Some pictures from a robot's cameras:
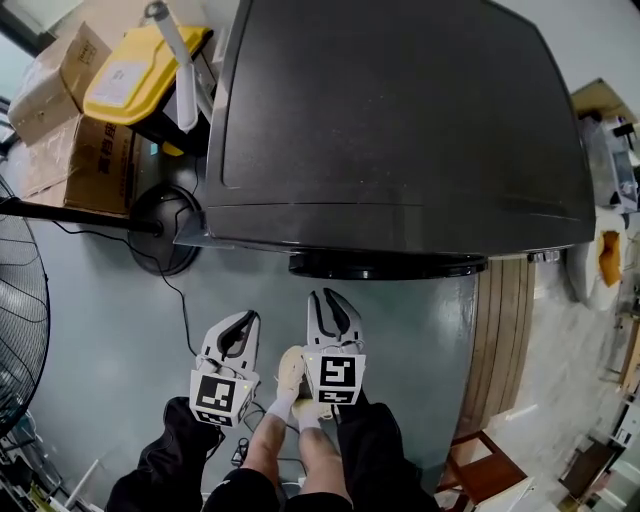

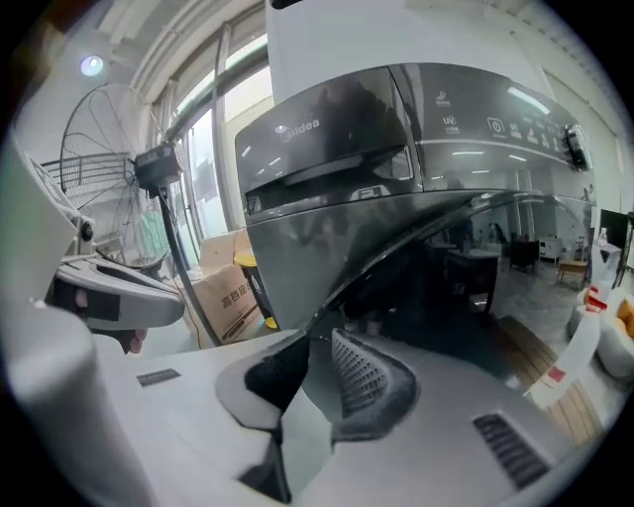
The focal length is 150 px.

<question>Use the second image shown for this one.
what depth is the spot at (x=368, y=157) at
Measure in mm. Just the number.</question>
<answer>116</answer>
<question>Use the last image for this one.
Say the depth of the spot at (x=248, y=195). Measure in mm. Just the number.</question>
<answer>179</answer>
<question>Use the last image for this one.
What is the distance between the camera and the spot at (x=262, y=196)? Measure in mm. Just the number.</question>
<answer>171</answer>
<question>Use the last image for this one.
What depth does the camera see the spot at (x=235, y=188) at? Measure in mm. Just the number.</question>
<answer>1454</answer>
